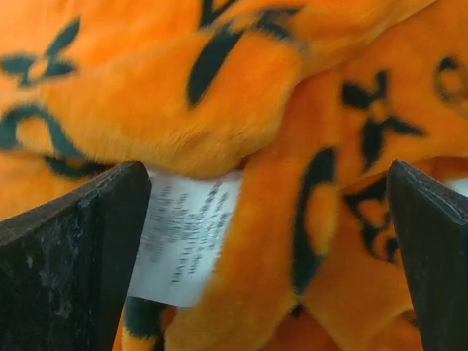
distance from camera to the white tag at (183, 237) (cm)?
13.6
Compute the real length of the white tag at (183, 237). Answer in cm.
3.9
